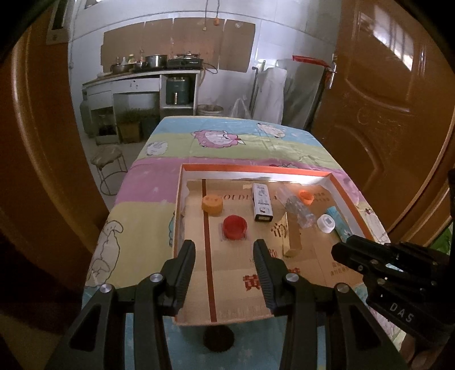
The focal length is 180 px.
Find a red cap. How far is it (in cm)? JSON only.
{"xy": [234, 225], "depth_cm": 21.5}
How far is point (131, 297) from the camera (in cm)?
6.5
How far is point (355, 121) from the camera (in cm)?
60.7
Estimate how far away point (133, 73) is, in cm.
108.9
